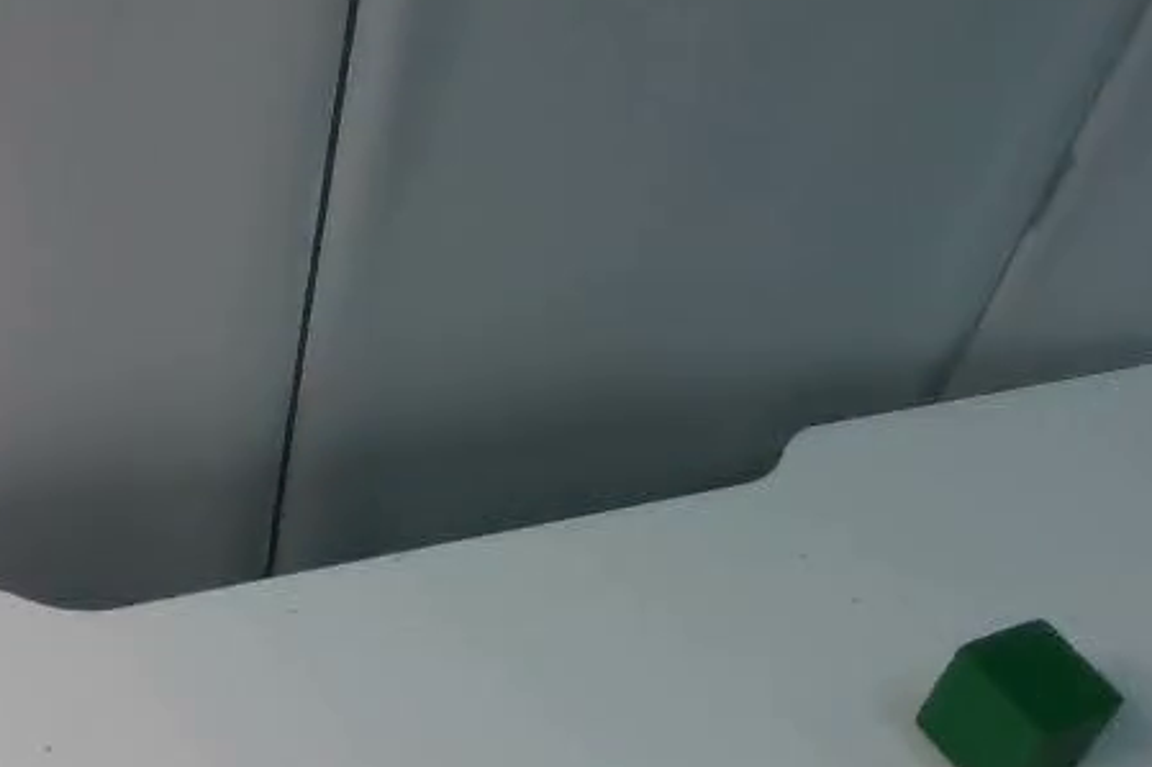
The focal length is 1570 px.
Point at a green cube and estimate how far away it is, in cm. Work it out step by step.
Location: (1017, 709)
Opposite edges: (958, 652), (1073, 766)
Size in pixels = √((1073 − 958)² + (766 − 652)²) = 162 px
Actual size ≈ 6.7 cm
Distance = focal length × actual size ÷ size in pixels = 1570 × 6.7 ÷ 162 = 64.9 cm
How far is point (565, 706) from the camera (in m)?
0.671
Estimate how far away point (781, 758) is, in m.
0.668
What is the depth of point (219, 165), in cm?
61.1
